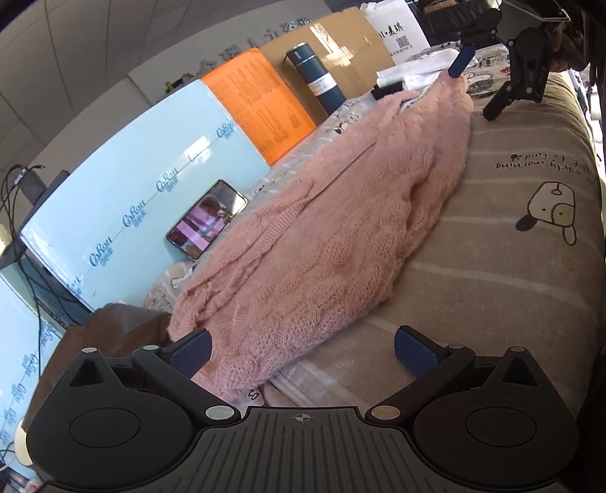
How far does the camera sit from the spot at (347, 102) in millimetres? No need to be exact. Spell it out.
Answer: Six hundred fourteen millimetres
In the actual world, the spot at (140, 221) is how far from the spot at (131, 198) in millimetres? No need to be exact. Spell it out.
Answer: Forty-four millimetres
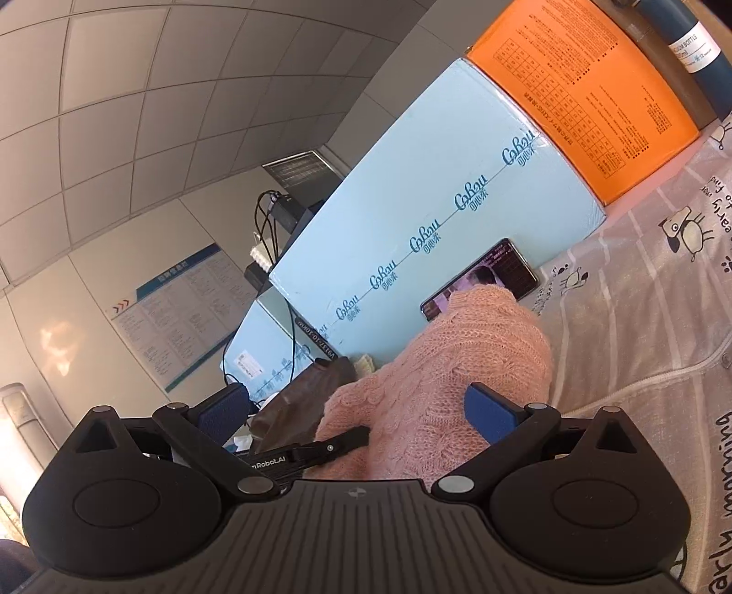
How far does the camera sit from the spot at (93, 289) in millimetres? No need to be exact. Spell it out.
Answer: Two thousand six millimetres
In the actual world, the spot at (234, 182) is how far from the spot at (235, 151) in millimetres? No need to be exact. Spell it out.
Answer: Three hundred eighty-three millimetres
